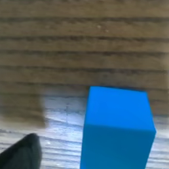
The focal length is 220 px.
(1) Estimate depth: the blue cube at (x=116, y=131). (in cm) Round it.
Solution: The depth is 8 cm.
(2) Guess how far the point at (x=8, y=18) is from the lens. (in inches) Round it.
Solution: Looks like 3 in.
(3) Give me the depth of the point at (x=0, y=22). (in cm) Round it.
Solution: 9 cm, roughly.
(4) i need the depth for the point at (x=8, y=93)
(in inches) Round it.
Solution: Roughly 4 in from the viewpoint.
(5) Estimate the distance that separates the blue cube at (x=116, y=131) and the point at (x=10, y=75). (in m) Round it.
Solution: Around 0.05 m.
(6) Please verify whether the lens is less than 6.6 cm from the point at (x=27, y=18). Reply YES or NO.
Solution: NO
